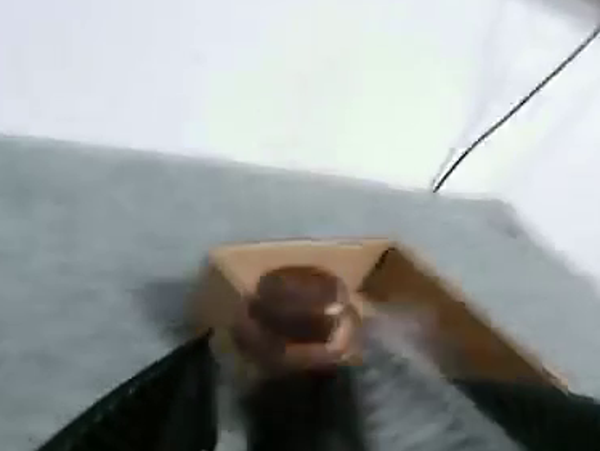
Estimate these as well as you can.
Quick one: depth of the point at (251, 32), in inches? Roughly 21.7 in
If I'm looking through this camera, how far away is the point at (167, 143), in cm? Roughly 54.3 cm
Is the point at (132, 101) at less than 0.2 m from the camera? No
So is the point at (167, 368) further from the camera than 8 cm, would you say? Yes
